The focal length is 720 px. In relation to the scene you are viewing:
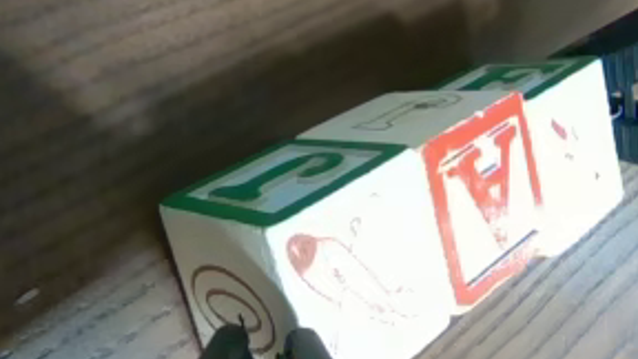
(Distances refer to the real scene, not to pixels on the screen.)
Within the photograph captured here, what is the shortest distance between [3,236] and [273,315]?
0.039 meters

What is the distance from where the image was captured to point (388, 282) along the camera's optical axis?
0.358 feet

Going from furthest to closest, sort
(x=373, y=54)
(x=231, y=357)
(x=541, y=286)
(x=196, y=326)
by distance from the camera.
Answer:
(x=541, y=286) > (x=373, y=54) > (x=196, y=326) > (x=231, y=357)

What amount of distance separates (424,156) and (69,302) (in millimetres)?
57

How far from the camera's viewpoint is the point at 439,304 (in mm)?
117

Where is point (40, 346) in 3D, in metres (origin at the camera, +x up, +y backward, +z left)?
(-0.024, -0.104, 0.040)

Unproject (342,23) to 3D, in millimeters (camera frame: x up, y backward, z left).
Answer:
(30, -138, -4)

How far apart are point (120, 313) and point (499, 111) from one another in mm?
70

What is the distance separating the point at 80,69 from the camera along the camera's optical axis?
0.340 ft

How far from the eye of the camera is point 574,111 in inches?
5.44

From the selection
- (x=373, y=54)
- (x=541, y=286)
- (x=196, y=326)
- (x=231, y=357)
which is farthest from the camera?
(x=541, y=286)

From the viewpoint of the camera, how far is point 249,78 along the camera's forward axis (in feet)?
0.409

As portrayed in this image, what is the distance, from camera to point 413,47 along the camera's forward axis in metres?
0.153

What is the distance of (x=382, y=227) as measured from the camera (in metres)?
0.107

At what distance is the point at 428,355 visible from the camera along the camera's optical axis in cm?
16.4

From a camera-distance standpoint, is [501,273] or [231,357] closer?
[231,357]

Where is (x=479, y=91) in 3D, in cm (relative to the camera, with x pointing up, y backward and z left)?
(1.6, -13.5, -3.0)

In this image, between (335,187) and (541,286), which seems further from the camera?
(541,286)

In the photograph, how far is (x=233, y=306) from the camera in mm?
107

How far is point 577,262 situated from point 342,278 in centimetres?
12.2

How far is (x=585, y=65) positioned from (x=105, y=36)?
0.091 metres
